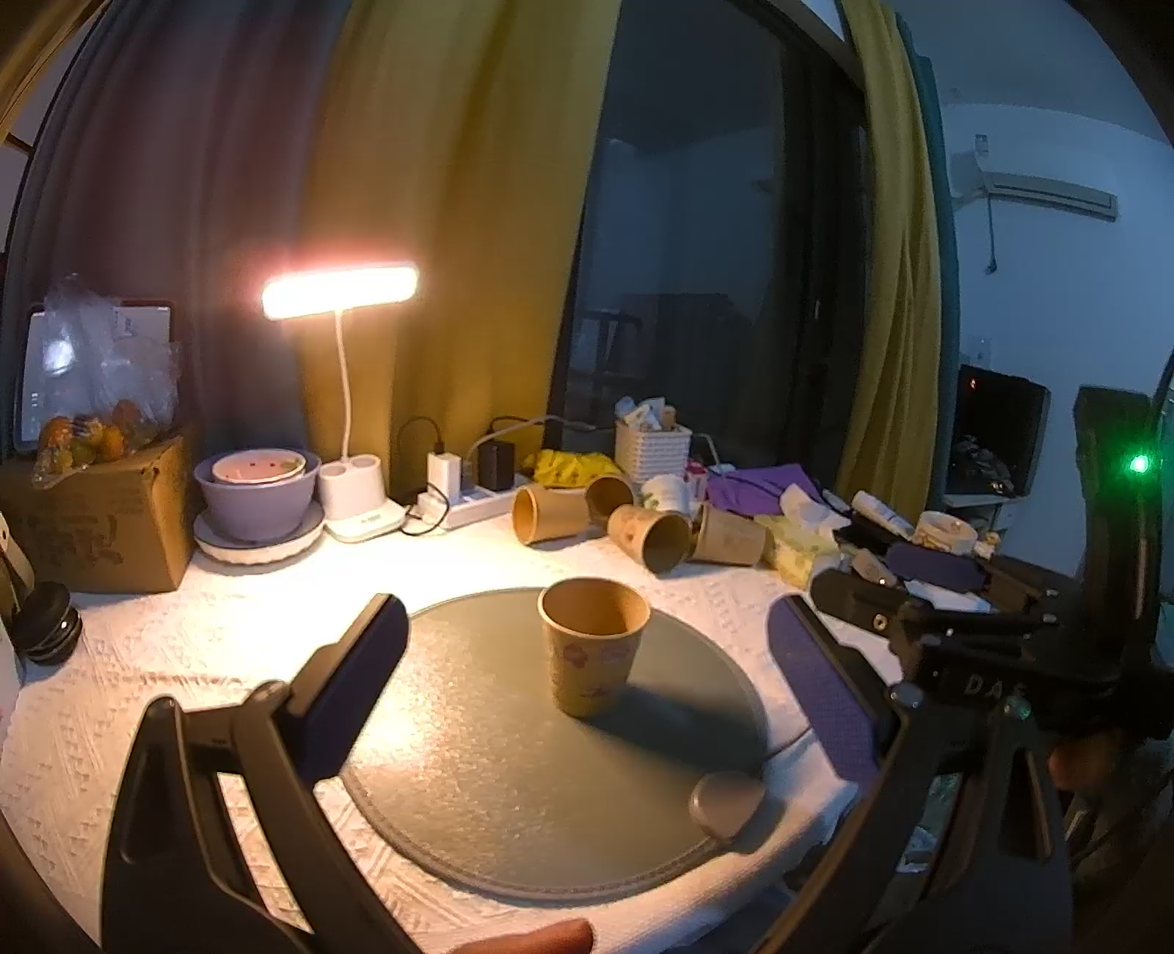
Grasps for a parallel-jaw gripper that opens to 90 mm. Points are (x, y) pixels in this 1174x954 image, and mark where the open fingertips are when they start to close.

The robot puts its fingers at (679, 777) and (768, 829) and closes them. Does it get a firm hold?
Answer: Yes

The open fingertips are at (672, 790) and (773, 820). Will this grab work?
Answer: Yes

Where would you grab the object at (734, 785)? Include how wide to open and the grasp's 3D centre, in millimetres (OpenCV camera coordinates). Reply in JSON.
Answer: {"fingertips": [[680, 781], [765, 826]], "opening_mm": 63, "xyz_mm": [83, 196, 206]}

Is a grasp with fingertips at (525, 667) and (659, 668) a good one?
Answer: Yes

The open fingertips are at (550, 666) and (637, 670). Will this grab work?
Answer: No

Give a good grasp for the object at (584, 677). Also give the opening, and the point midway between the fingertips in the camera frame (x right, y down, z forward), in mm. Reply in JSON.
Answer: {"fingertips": [[522, 660], [657, 669]], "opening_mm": 85, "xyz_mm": [4, 118, 263]}

